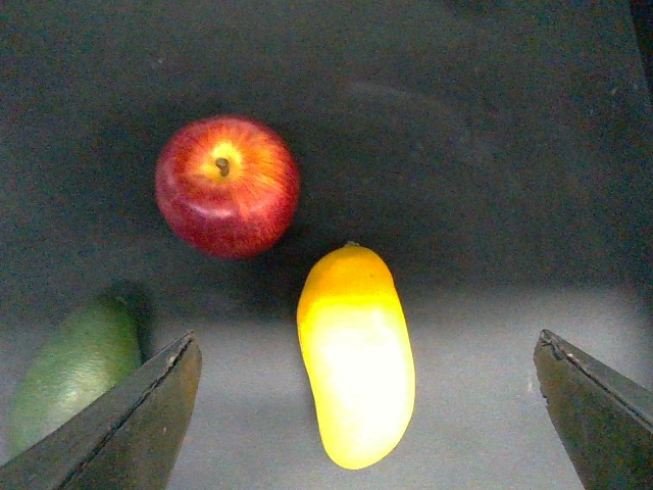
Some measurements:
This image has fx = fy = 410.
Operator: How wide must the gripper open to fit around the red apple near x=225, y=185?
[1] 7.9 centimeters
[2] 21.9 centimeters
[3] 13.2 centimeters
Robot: [1]
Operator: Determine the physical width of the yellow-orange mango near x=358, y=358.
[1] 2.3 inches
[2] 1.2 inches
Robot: [1]
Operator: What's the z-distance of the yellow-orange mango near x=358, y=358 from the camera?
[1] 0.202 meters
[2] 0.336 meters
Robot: [1]
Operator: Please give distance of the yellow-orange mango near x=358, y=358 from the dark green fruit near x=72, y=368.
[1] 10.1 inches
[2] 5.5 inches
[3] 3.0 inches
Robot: [2]
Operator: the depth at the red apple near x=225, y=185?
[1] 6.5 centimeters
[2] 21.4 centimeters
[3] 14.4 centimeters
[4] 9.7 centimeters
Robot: [2]
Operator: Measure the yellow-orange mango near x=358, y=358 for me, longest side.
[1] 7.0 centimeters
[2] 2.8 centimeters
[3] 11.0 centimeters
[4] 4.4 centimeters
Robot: [3]
